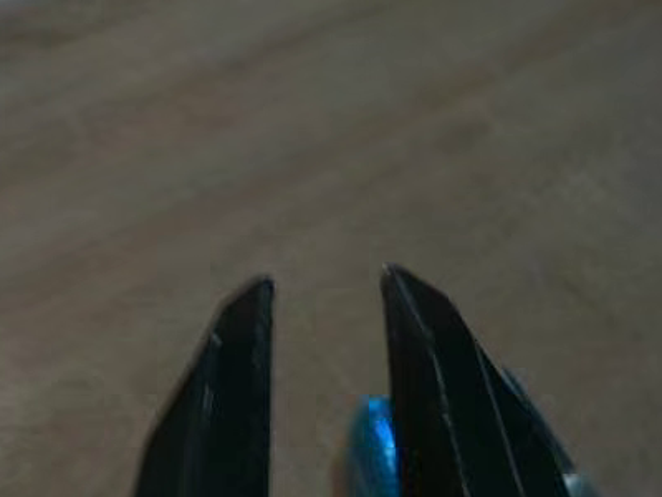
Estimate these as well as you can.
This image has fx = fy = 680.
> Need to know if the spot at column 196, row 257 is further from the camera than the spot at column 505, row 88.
no
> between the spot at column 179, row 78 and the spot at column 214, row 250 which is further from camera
the spot at column 179, row 78
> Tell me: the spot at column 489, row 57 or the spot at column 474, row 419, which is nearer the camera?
the spot at column 474, row 419
